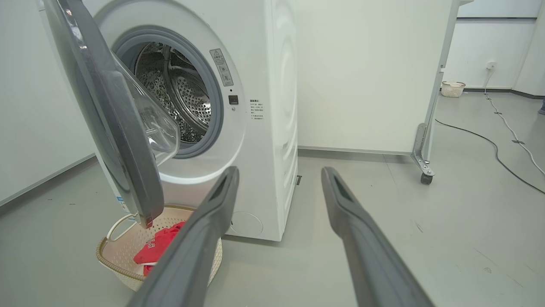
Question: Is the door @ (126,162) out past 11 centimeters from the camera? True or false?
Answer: true

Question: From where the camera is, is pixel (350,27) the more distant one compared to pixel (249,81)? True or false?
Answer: true

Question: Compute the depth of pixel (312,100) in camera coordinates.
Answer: Depth: 106 centimeters.

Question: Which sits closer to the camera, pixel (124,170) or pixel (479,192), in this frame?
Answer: The nearer one is pixel (124,170).

